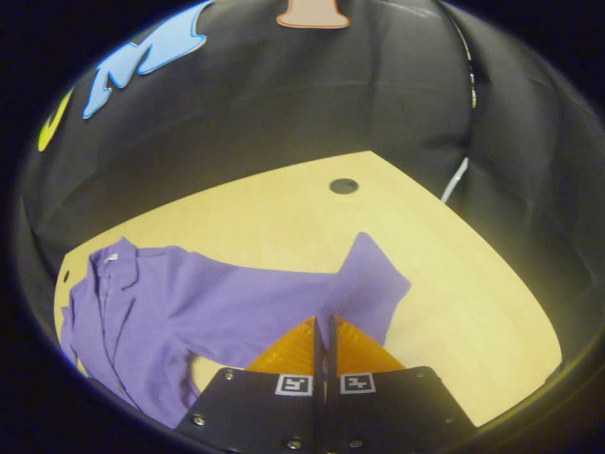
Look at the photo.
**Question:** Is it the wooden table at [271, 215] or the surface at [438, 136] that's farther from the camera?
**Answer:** surface at [438, 136]

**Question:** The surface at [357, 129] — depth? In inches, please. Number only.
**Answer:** 17.5

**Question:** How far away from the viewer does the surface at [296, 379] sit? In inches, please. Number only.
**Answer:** 2.4

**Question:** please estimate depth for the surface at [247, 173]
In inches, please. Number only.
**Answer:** 18.1

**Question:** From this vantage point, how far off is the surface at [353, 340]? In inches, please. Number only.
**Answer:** 4.0

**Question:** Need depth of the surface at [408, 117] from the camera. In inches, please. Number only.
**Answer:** 15.3

